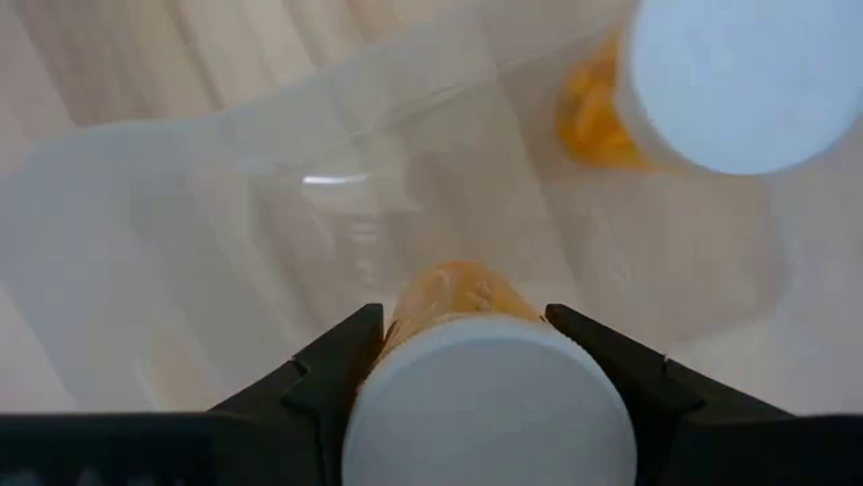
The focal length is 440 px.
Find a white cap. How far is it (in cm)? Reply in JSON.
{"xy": [490, 407], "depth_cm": 6.4}
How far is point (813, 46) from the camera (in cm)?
8.1
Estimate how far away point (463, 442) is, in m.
0.065
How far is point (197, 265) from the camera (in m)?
0.170
